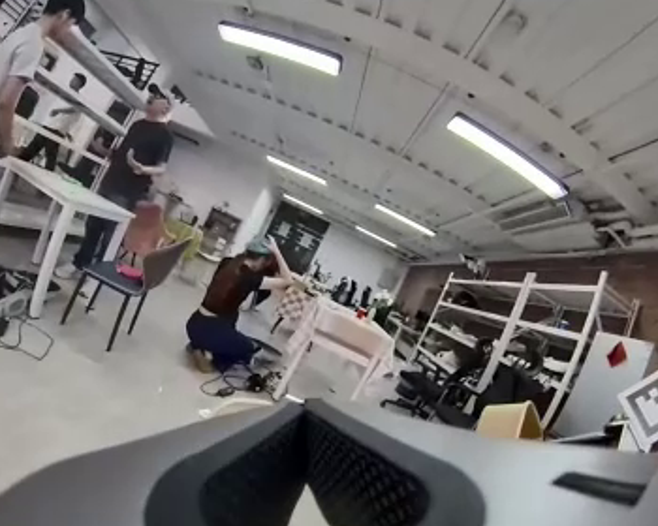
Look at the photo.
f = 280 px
For the spot at (173, 329) versus the spot at (307, 166), the deeper object is the spot at (307, 166).
The spot at (239, 66) is at a depth of 2.86 m.
The distance separating the spot at (125, 290) and the spot at (173, 329) is roughly 0.87 m.
